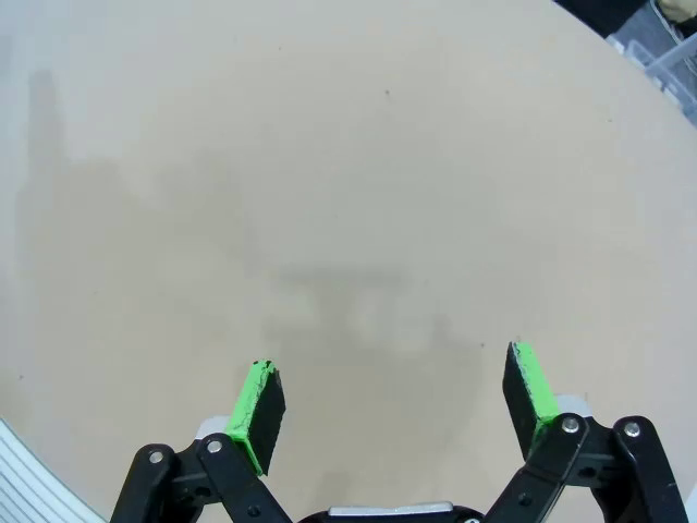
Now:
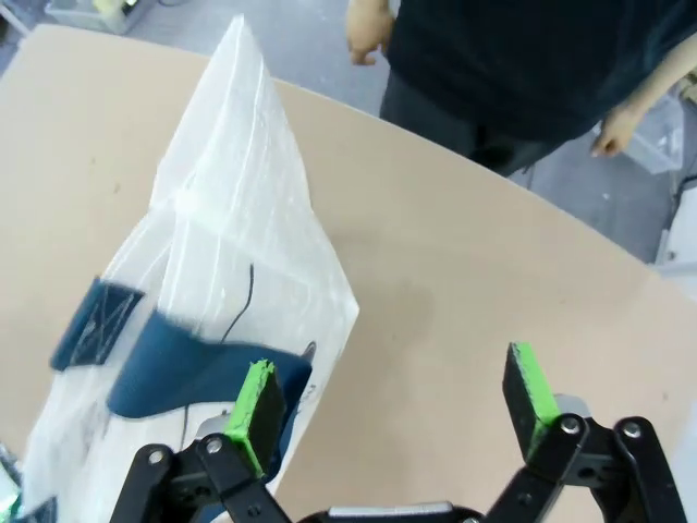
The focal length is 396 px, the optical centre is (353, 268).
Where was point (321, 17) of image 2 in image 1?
out of view
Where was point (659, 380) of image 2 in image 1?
out of view
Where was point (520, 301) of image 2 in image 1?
[578, 113]
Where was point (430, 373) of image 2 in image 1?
[469, 155]
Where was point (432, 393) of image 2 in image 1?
[471, 184]
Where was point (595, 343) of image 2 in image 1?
[664, 201]
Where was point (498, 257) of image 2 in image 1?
[551, 61]
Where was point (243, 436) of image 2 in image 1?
on the gripper
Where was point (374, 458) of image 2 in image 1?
[375, 262]
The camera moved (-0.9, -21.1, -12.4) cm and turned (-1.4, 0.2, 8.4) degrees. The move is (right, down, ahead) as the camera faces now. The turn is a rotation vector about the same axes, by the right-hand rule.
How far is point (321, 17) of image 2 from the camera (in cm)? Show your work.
Match in image 1: out of view, so can't triangulate
Depth: about 131.4 cm
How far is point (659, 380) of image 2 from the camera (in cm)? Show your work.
Match in image 1: out of view, so can't triangulate
Depth: about 43.0 cm
